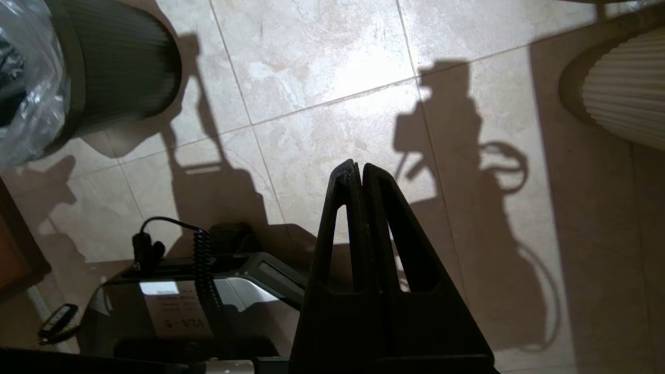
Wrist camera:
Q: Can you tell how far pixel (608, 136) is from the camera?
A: Approximately 596 millimetres.
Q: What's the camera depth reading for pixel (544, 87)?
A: Approximately 594 millimetres.
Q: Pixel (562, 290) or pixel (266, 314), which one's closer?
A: Pixel (266, 314).
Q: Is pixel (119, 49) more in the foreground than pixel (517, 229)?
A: Yep.
